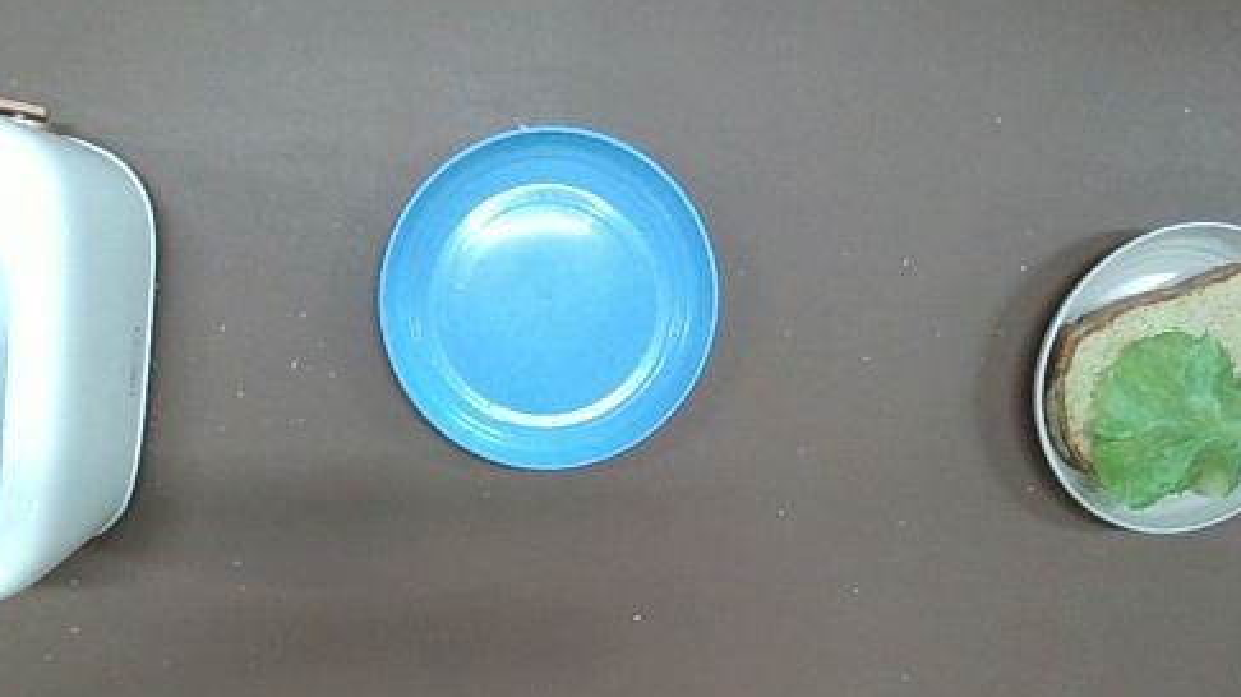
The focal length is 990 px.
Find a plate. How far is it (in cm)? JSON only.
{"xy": [547, 279], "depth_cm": 59.0}
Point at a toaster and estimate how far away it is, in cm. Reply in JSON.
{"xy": [14, 233], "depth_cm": 41.5}
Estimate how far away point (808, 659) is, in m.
0.657
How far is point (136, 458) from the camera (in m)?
0.578
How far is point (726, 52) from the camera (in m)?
0.583
